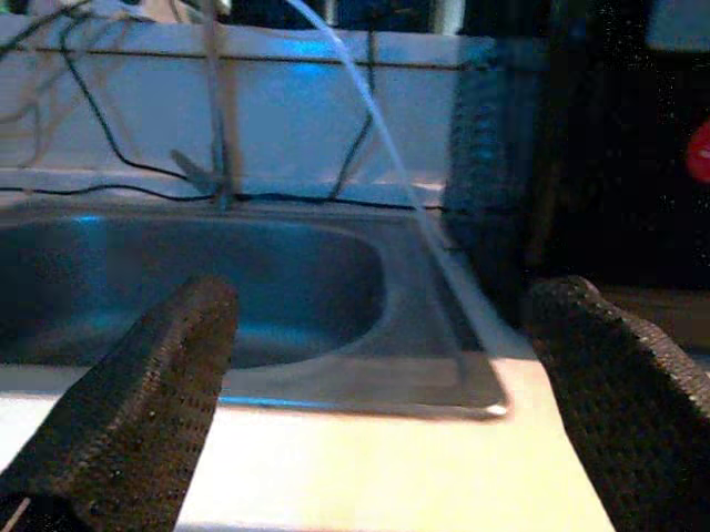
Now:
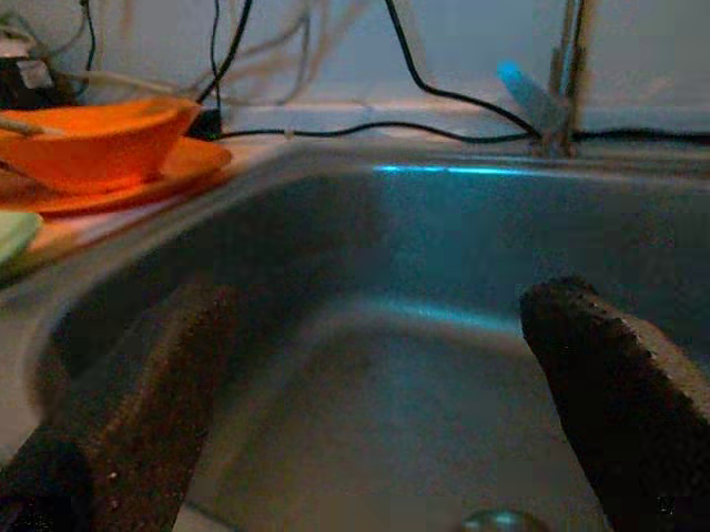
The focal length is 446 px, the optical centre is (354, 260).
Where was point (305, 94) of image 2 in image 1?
[41, 161]
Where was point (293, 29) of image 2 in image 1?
[23, 112]
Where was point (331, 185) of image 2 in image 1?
[54, 230]
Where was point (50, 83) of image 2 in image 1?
out of view
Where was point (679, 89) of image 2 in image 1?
[295, 170]
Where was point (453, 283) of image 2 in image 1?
[159, 299]
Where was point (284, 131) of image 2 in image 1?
[23, 189]
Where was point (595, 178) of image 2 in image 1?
[237, 223]
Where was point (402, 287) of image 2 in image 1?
[121, 306]
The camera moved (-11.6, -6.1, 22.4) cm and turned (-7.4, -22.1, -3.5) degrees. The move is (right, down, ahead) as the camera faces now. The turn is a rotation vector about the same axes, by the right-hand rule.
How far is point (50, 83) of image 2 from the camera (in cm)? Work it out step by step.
In image 1: out of view, so can't triangulate
Depth by eye ≈ 63.6 cm
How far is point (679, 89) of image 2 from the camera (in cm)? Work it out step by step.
In image 1: (295, 170)
Lens distortion: small
Without the rotation = (295, 170) rotated by (7.4, 22.1, 3.5) degrees = (479, 106)
Parallax in x = 479 − 679 = -200 px
Pixels from centre = 479 − 354 = 125 px
Depth = (focal length × move right − pixels from centre × move ahead) / parallax = (446 × (-11.6) − 125 × 22.4) / (-200) = (-5173.6 − 2800) / (-200) = -7973.6 / (-200) = 39.9 cm
